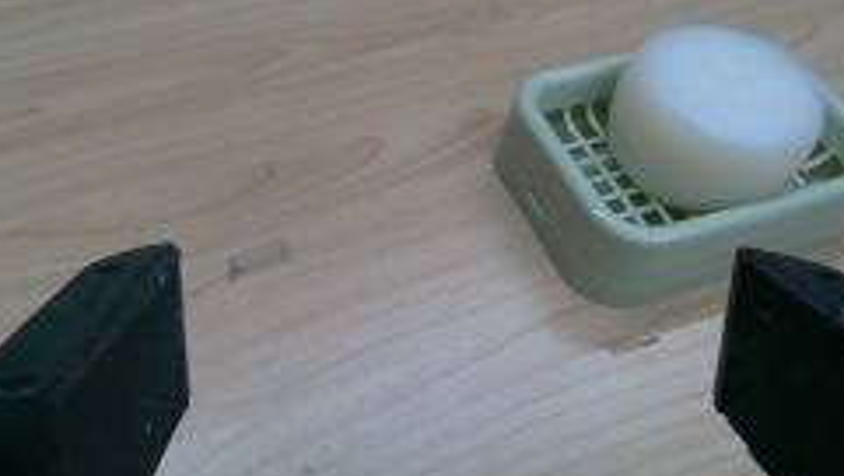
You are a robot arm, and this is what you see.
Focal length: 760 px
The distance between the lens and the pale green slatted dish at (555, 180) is 24.9 cm.
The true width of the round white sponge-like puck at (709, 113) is 6.7 cm.
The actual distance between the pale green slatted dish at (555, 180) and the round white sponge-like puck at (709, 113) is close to 5.2 cm.
